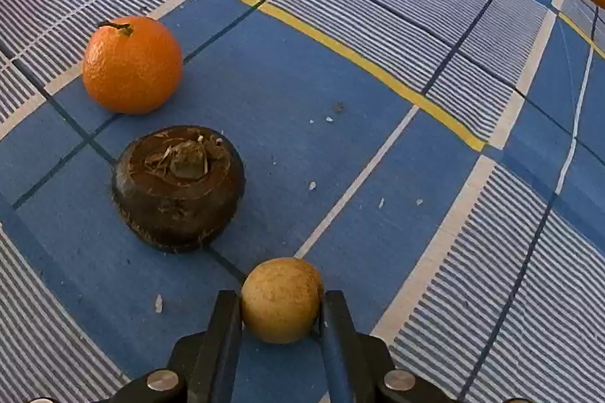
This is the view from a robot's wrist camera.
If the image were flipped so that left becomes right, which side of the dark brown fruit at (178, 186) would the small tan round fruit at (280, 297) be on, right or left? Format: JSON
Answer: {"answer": "left"}
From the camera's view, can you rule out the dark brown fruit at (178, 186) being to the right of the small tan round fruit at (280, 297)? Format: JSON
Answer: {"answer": "yes"}
